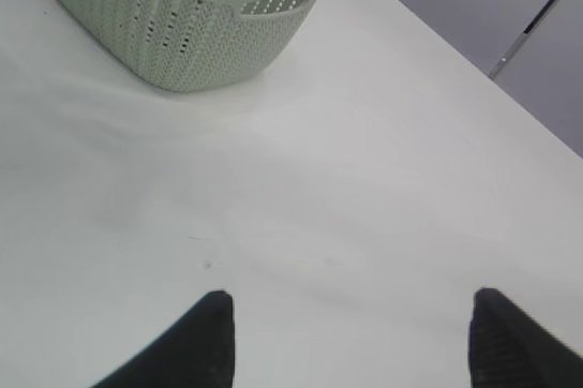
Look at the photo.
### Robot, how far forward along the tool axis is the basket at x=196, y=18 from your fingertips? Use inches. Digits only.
9.3

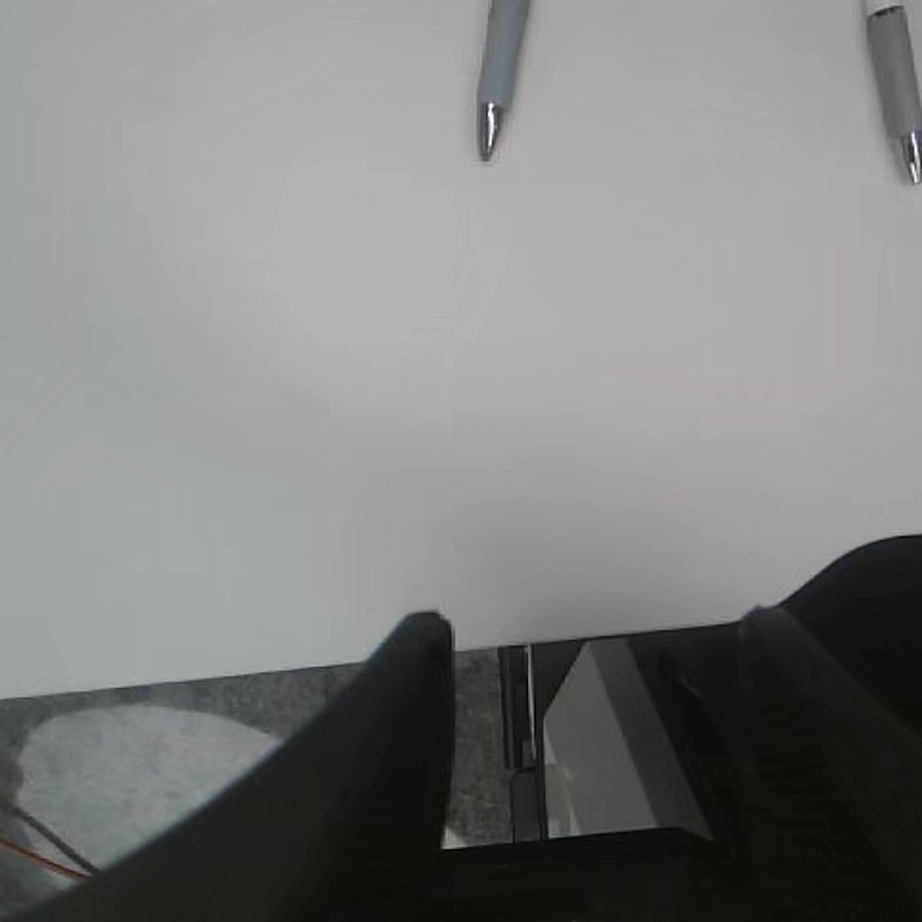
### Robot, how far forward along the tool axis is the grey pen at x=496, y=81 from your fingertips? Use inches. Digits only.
8.2

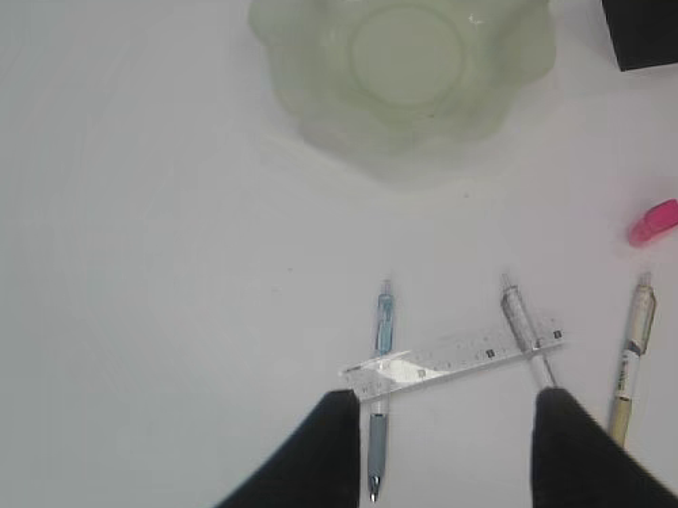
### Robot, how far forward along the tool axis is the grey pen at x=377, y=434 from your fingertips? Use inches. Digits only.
10.8

